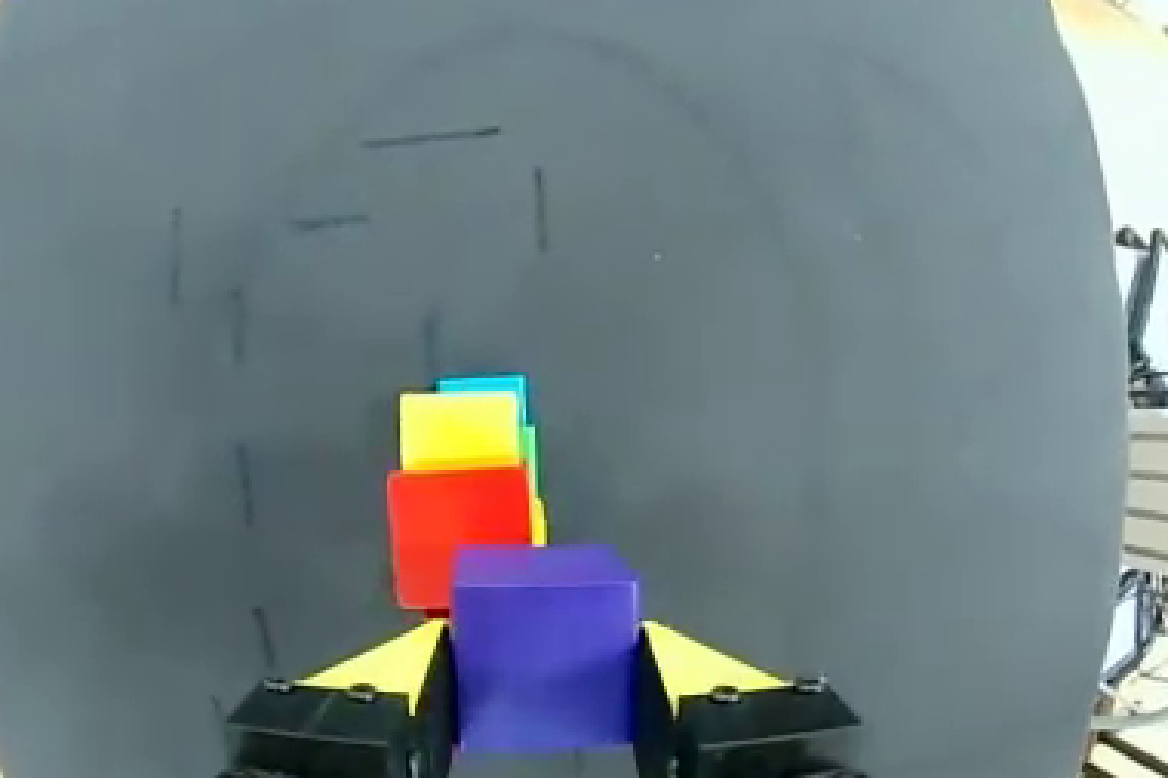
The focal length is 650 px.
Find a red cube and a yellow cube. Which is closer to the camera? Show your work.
Red cube: pixel (444, 512), depth ~ 13.3 cm
Yellow cube: pixel (453, 432), depth ~ 16.3 cm
Compare the depths: 13.3 < 16.3
Closer: red cube
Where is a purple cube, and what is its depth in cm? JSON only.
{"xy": [542, 616], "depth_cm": 9.5}
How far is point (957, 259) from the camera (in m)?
0.260
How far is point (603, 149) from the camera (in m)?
0.257
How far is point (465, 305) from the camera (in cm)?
25.3
